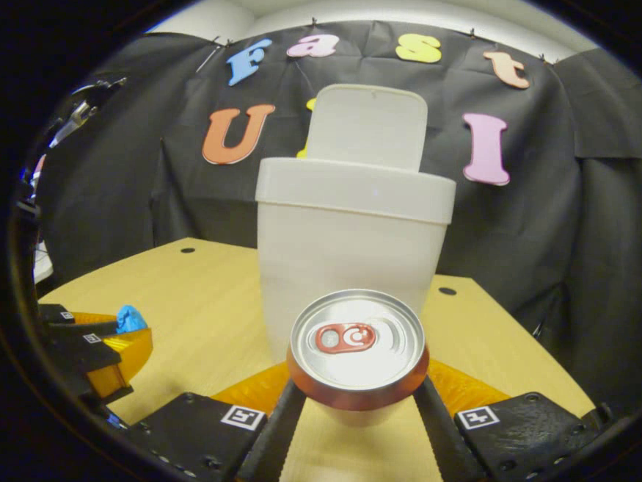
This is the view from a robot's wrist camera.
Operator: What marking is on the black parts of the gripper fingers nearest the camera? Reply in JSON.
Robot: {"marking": "square black and white fiducial tags"}
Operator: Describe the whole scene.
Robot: A gripper with black and orange fingers holds a can with a silver top and a red pull tab over a pale wooden table. A white bin with its lid raised stands behind it, and a second gripper at the left holds something blue. Black fabric hangs at the back with colourful letters attached to it.
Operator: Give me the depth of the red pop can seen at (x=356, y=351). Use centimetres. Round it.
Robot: 9
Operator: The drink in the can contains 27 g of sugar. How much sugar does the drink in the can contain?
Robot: 27 g of sugar
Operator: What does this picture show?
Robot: A robot gripper holds a drink can above a light wooden table, in front of a white bin and a black backdrop with colourful letters.
